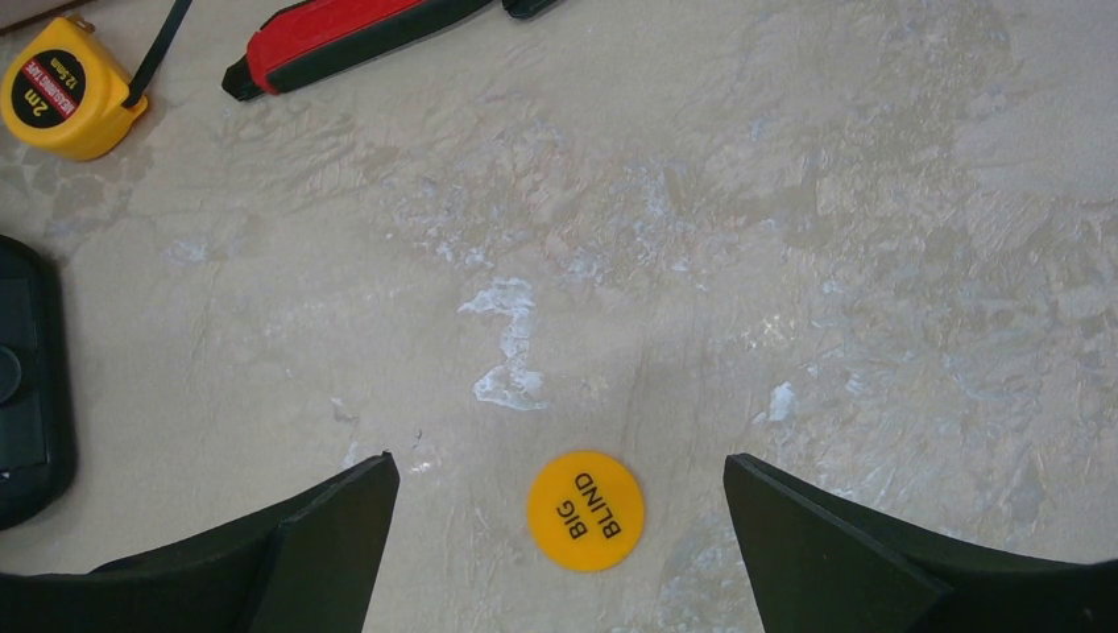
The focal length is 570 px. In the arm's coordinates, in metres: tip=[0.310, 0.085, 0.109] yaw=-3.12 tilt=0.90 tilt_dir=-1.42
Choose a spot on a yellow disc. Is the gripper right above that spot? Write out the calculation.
Yellow disc: pixel (584, 497)
Going straight down, the gripper lands at: (598, 445)
Offset right in the picture ≈ -0.006 m
Offset up in the picture ≈ -0.022 m
Picture right, in the arm's axes = (cos(yaw), sin(yaw)) = (cos(-3.12), sin(-3.12)) = (-1.000, -0.022)
Picture up, in the arm's axes = (-sin(yaw), cos(yaw)) = (0.022, -1.000)
Move = offset right × picture right + offset up × picture up = -0.006 × (-1.000, -0.022) + (-0.022) × (0.022, -1.000) = (0.006, 0.022) m
New position = tip + move = (0.310, 0.085) + (0.006, 0.022) = (0.316, 0.107) m
Length of the move = √(0.006² + 0.022²) = 0.023 m
Lined up (within 0.02 m)? 0.023 ≥ 0.02, so no
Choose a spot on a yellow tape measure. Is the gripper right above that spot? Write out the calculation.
Yellow tape measure: pixel (75, 102)
Going straight down, the gripper lands at: (598, 445)
Offset right in the picture ≈ -0.244 m
Offset up in the picture ≈ 0.160 m
Picture right, in the arm's axes = (cos(yaw), sin(yaw)) = (cos(-3.12), sin(-3.12)) = (-1.000, -0.022)
Picture up, in the arm's axes = (-sin(yaw), cos(yaw)) = (0.022, -1.000)
Move = offset right × picture right + offset up × picture up = -0.244 × (-1.000, -0.022) + 0.160 × (0.022, -1.000) = (0.248, -0.155) m
New position = tip + move = (0.310, 0.085) + (0.248, -0.155) = (0.558, -0.070) m
Length of the move = √(0.248² + (-0.155)²) = 0.292 m
Lined up (within 0.02 m)? 0.292 ≥ 0.02, so no
